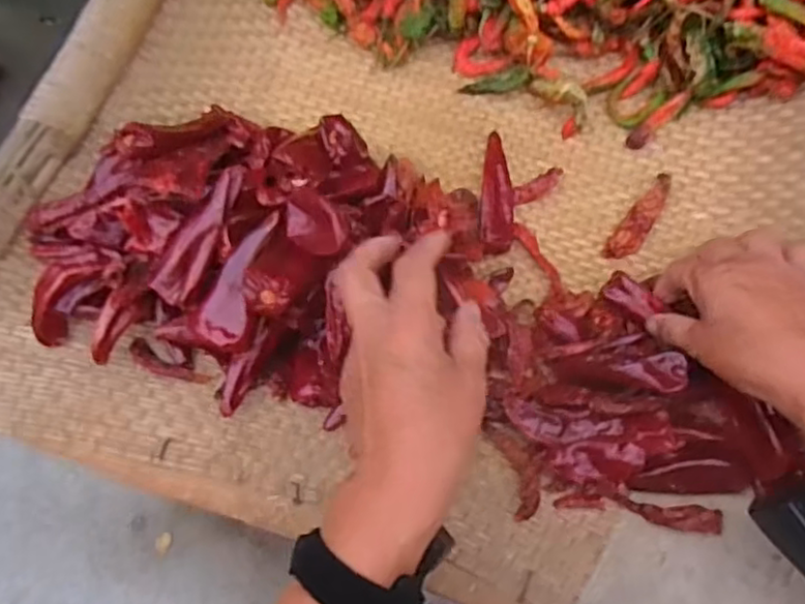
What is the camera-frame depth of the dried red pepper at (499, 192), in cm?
54.1
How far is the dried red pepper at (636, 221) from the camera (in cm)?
53.5
